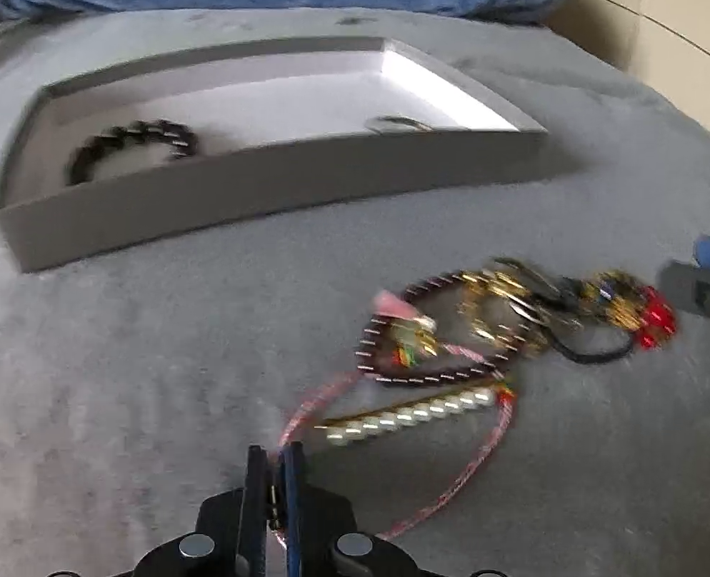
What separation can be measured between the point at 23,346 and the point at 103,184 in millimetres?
69

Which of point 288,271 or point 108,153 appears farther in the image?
point 108,153

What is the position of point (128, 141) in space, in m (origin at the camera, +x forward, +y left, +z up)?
(0.234, 0.133, 0.095)

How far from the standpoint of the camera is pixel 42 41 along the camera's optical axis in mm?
499

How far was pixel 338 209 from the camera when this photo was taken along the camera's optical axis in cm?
20.5

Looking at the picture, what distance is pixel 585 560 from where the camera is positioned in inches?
4.06

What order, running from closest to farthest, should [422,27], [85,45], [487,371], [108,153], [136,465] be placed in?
[136,465], [487,371], [108,153], [85,45], [422,27]

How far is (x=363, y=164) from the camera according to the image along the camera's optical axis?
0.20 metres

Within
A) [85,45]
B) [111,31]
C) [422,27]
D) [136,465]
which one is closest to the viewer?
[136,465]

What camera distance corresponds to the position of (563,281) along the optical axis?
0.616ft

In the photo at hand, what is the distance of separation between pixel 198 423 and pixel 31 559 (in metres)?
0.07

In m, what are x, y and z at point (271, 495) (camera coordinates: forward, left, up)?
(0.093, 0.019, -0.048)

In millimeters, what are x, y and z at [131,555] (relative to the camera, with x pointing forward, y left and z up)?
(89, 57, -69)

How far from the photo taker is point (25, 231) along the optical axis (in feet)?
0.45

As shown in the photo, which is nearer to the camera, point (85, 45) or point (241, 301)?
point (241, 301)

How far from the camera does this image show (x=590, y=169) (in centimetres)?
30.3

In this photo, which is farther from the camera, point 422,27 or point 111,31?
point 422,27

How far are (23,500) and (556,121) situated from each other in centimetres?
46.5

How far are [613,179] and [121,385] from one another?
0.35 m

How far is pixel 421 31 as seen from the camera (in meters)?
0.59

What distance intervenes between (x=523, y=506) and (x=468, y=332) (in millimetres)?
67

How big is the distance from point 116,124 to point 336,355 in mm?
235

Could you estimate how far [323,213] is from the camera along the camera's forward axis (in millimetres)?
202
